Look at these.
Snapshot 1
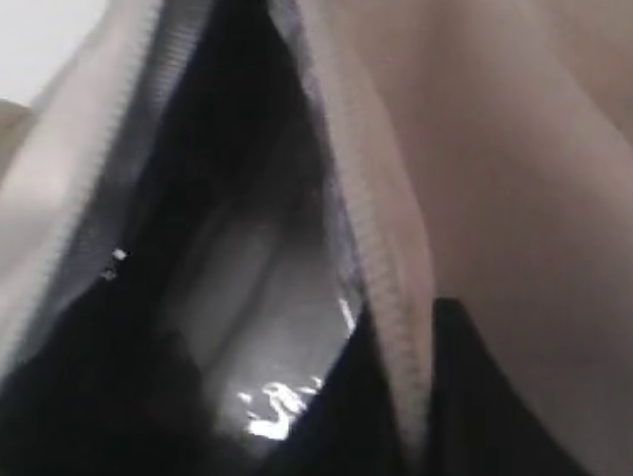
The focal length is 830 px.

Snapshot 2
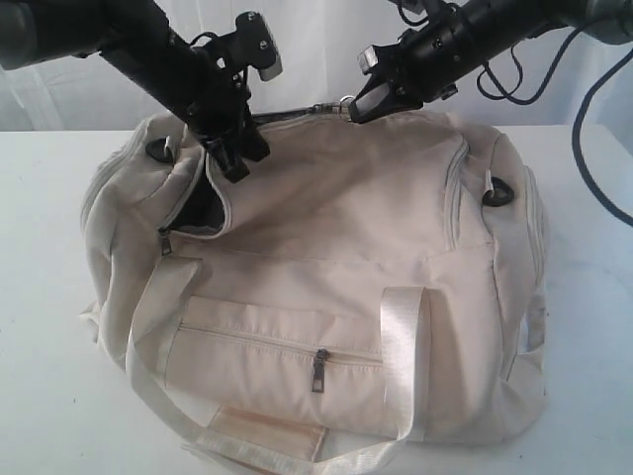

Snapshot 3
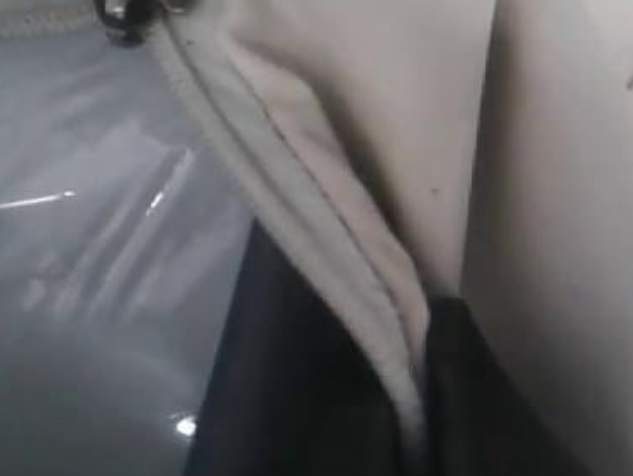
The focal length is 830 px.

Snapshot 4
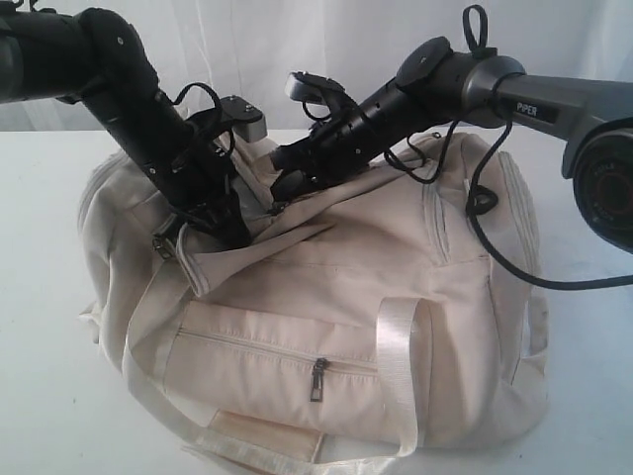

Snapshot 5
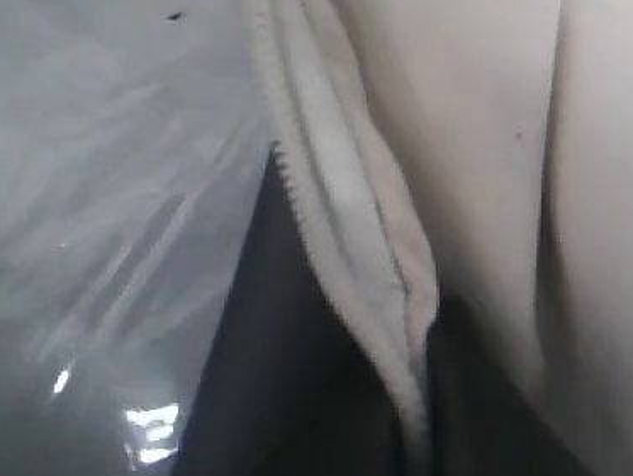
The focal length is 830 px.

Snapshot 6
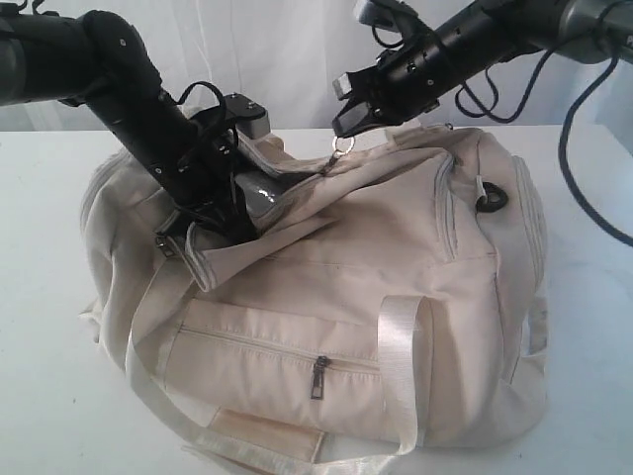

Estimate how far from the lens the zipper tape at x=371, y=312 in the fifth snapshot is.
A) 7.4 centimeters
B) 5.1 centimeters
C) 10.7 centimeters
C
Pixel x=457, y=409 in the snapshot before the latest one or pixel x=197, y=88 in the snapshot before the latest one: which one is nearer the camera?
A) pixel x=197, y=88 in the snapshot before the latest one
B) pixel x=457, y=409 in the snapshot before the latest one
B
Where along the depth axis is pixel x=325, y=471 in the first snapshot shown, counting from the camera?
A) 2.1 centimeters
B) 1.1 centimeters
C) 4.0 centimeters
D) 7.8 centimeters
D
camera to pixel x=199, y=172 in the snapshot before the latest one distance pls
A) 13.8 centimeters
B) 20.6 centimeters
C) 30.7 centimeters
A
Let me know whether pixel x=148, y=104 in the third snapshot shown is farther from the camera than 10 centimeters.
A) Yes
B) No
A
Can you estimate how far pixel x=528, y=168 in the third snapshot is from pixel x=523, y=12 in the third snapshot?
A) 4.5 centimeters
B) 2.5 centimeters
B
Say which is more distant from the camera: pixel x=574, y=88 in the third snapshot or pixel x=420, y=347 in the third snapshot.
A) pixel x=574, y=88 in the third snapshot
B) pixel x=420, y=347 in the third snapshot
A
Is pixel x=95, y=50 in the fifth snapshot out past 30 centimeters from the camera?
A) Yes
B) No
B
